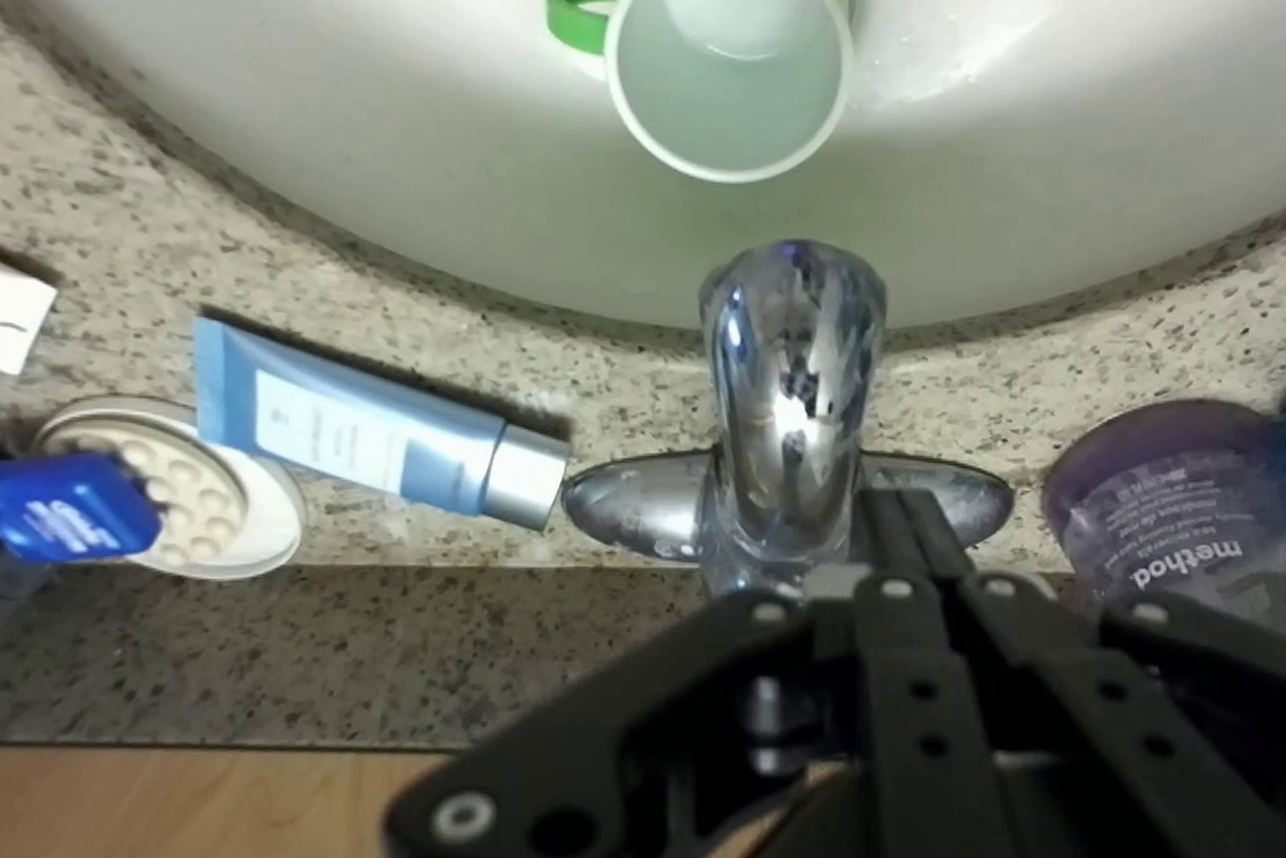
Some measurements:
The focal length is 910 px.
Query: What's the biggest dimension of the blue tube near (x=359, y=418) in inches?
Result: About 4.7 inches.
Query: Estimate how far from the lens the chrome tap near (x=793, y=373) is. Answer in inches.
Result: About 7.9 inches.
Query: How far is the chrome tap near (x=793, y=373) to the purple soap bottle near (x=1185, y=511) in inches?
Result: About 5.8 inches.
